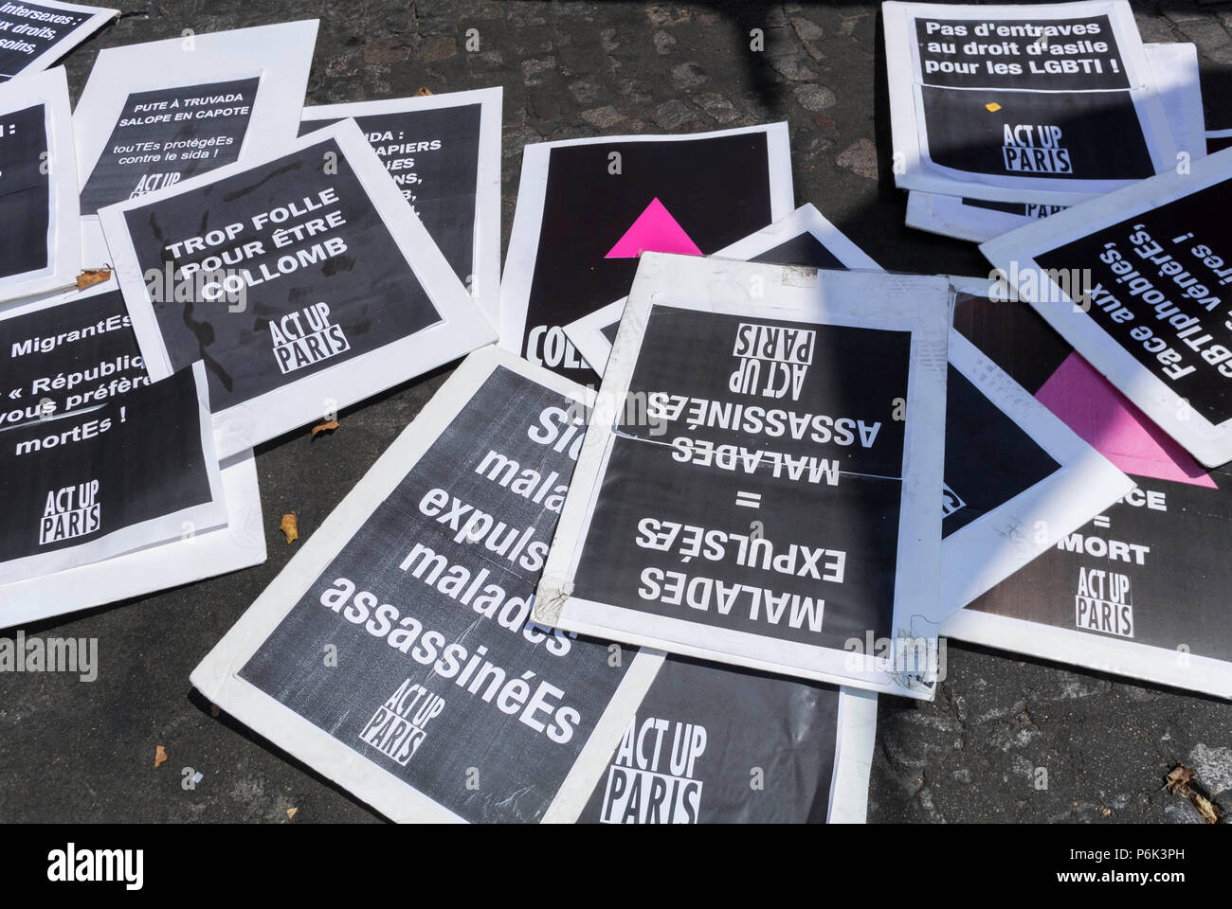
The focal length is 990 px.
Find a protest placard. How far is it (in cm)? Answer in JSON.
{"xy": [764, 474], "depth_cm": 134.1}
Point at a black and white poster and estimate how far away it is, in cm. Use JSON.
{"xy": [440, 621], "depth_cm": 129.0}
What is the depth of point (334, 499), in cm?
140.0
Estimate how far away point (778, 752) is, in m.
1.20
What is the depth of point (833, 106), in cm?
172.9
